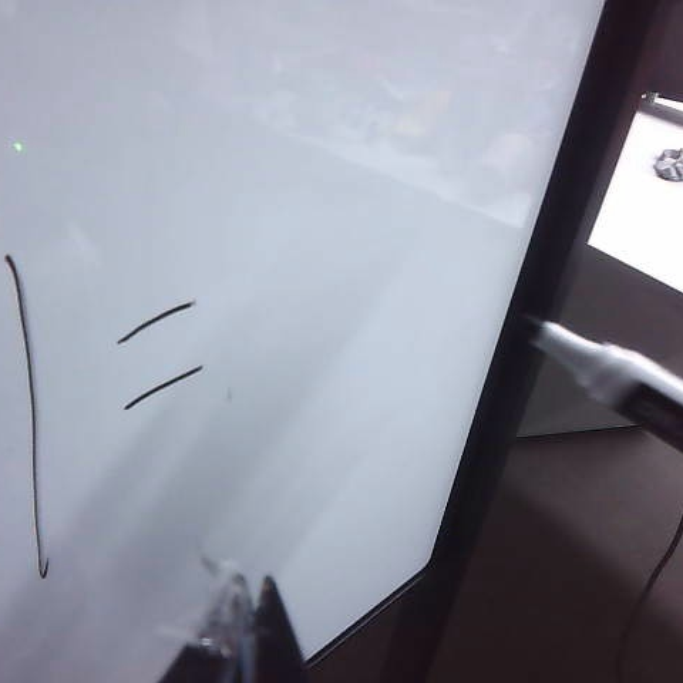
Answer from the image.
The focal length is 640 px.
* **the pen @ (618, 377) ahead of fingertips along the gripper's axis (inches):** 2.6
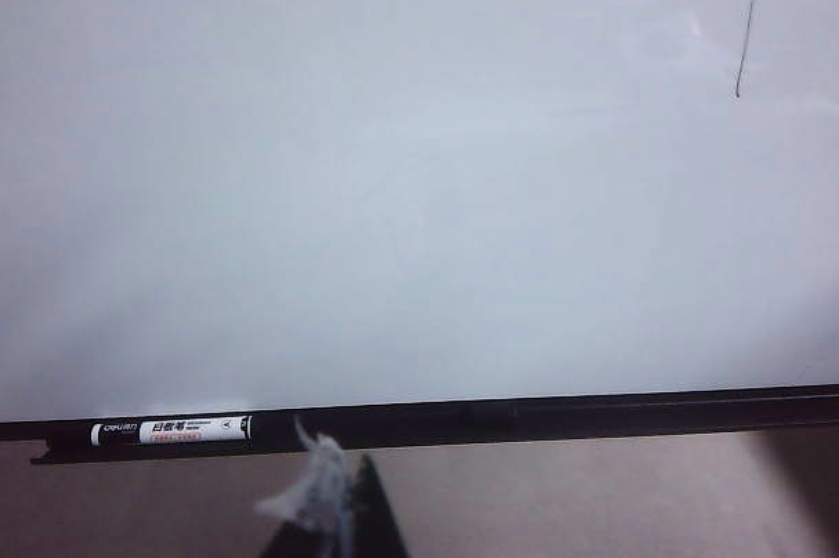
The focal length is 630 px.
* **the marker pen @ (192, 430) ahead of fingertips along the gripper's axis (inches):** 9.9
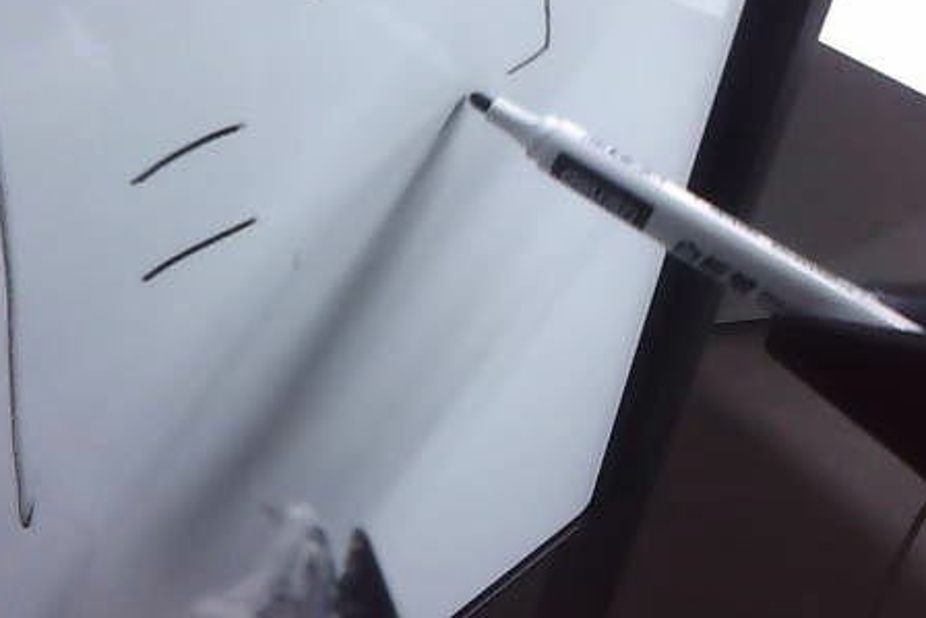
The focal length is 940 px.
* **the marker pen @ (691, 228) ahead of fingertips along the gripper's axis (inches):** 5.3
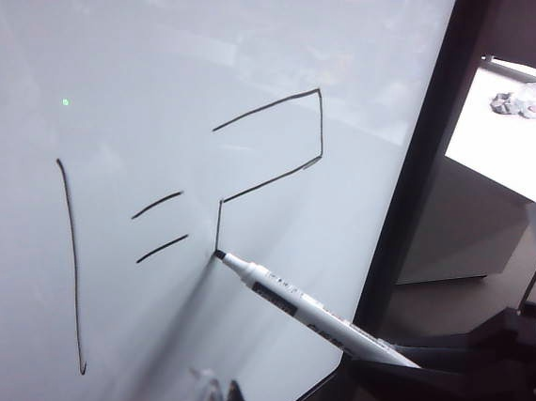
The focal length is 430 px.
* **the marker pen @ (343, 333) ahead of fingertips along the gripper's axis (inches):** 4.3
